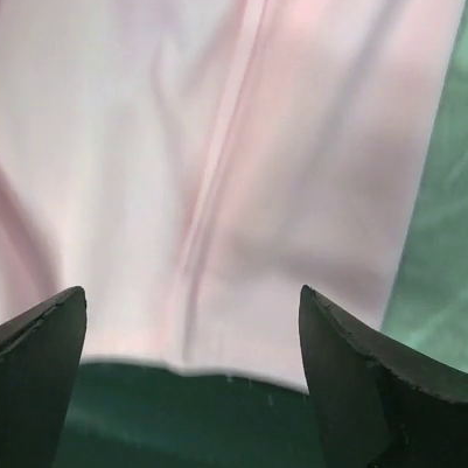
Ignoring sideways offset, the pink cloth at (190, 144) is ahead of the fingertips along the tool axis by 3.4 in.
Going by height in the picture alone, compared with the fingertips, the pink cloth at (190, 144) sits higher.
